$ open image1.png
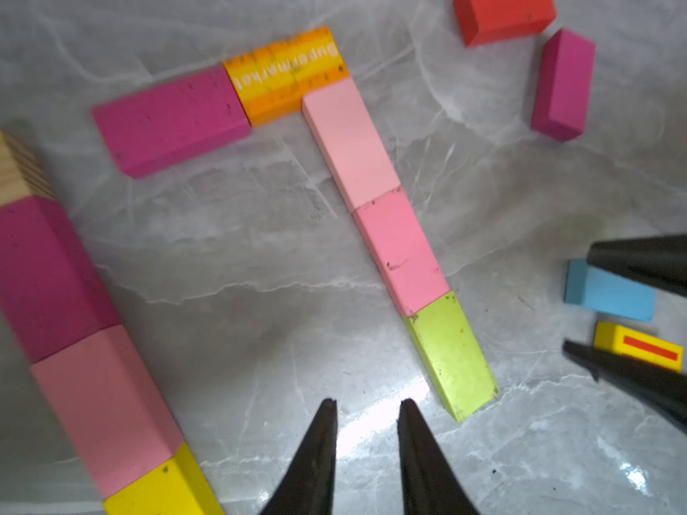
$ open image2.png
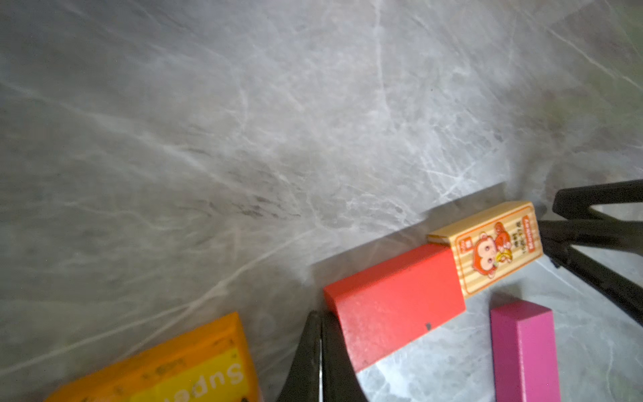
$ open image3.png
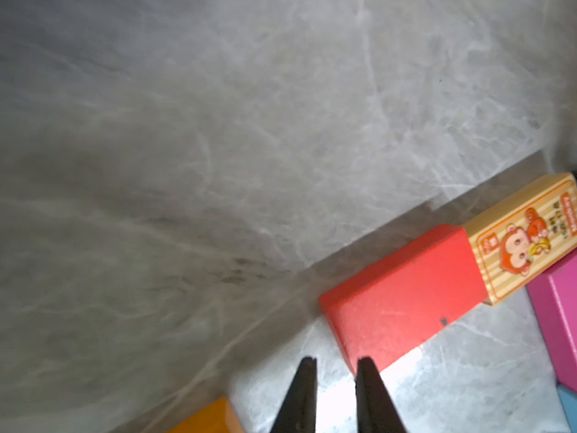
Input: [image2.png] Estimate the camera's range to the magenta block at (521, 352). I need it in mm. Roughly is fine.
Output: 115
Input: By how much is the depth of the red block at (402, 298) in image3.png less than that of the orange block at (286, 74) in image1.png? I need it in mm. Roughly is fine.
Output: 40
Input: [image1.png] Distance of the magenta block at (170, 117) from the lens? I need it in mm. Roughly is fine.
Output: 139
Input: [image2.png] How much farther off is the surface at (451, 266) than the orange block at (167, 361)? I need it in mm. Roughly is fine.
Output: 32
